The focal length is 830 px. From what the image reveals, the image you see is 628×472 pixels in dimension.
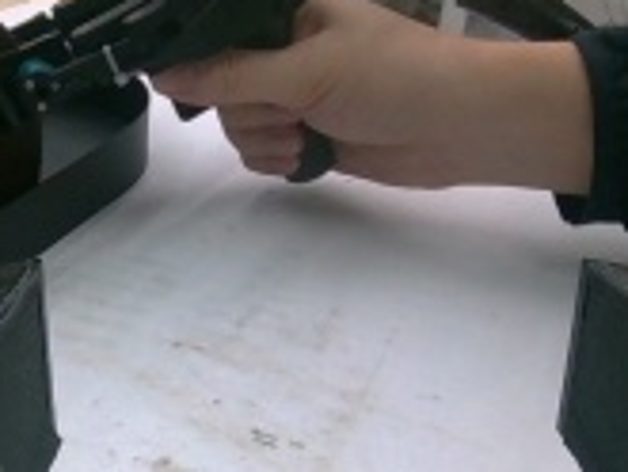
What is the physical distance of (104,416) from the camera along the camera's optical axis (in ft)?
0.787

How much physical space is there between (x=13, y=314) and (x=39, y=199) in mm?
225

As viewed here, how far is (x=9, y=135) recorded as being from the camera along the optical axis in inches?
11.88

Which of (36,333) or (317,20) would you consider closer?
(36,333)

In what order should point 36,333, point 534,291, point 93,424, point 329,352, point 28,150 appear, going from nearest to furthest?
point 36,333
point 93,424
point 329,352
point 28,150
point 534,291

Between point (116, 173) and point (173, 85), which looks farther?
point (116, 173)

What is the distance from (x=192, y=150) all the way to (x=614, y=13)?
2762 mm

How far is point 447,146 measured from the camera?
34.7cm

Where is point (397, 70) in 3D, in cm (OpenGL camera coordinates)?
(3.1, 6.3, -33.0)

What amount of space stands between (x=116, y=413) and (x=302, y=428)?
0.186 ft

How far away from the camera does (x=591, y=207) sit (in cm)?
35.4

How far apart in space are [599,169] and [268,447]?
185mm

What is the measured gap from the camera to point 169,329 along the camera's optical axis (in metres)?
0.282

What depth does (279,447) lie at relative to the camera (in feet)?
0.786

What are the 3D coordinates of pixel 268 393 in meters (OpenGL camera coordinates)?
(-0.015, -0.050, -0.260)

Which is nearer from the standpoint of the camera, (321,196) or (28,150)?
(28,150)

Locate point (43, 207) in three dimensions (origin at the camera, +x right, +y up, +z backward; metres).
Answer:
(-0.103, 0.011, -0.307)

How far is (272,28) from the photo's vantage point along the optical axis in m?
0.317

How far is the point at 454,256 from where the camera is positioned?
354 millimetres

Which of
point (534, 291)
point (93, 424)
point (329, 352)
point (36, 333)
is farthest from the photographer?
point (534, 291)

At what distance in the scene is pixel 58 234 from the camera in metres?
0.321

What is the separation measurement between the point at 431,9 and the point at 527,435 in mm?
3000

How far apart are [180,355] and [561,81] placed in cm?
18.4
